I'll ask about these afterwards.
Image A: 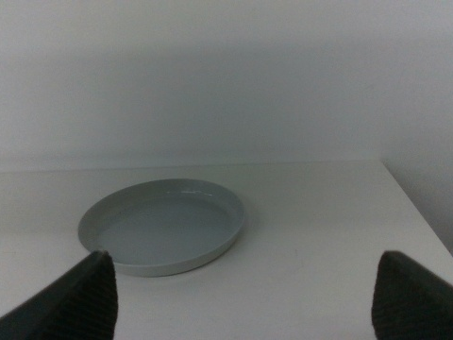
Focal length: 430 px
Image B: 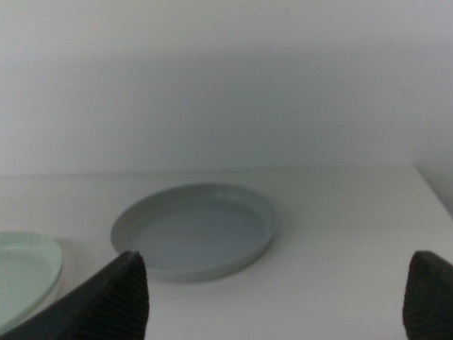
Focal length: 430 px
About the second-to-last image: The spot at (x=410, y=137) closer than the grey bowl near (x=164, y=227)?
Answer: No.
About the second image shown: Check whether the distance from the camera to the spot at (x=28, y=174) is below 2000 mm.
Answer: Yes.
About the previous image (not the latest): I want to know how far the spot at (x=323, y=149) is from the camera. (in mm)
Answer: 652 mm.
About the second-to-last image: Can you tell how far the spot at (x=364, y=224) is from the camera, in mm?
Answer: 493 mm.
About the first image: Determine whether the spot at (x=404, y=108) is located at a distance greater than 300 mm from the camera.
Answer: Yes.
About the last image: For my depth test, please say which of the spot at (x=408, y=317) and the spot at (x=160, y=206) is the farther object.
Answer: The spot at (x=160, y=206).
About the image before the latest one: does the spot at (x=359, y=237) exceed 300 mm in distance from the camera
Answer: Yes.
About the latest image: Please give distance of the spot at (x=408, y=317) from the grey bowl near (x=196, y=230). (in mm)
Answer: 396 mm.
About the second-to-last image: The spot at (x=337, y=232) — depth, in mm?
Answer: 480 mm.
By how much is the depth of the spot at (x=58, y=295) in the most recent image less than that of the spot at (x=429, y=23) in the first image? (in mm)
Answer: 149 mm.
